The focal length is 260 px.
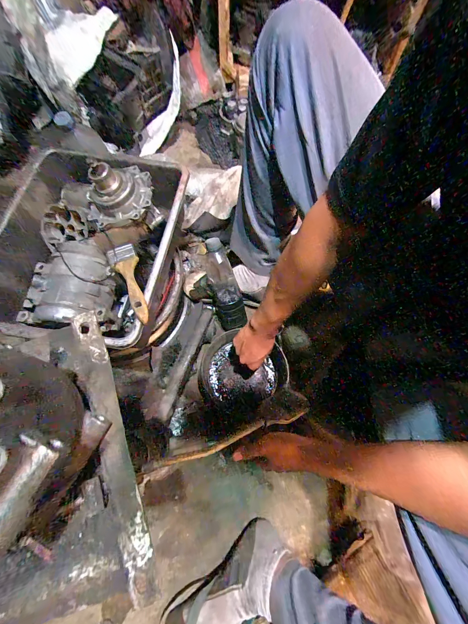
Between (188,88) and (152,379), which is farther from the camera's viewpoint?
(188,88)

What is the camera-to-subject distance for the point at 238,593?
432 millimetres

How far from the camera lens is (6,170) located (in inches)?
30.53

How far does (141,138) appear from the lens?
2.882 feet

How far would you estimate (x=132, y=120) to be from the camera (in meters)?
0.836

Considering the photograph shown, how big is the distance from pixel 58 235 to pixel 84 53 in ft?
1.676

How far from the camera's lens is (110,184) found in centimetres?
43.9

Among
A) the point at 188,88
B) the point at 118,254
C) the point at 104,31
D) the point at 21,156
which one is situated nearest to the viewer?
the point at 118,254

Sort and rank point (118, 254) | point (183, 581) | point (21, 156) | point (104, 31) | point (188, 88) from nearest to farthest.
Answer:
point (118, 254)
point (183, 581)
point (104, 31)
point (21, 156)
point (188, 88)

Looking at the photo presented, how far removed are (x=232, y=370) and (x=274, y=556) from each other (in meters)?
0.345

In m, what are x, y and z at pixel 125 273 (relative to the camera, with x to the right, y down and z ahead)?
(-0.180, -0.064, 0.432)

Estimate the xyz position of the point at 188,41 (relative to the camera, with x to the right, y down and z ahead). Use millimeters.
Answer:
(-152, -896, 864)

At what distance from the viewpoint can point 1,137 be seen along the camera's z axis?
0.714 meters

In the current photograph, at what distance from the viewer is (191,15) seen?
2.575ft

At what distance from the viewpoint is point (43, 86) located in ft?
2.534

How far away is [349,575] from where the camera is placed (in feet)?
1.583

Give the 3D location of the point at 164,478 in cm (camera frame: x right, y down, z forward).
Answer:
(-14.7, 35.1, 55.0)

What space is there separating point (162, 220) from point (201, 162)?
49.6 centimetres

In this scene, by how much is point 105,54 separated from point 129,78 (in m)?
0.080

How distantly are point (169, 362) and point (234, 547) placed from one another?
391 millimetres

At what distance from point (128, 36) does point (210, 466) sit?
3.653 feet

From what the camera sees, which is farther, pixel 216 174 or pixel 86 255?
pixel 216 174

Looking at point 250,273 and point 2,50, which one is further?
point 2,50
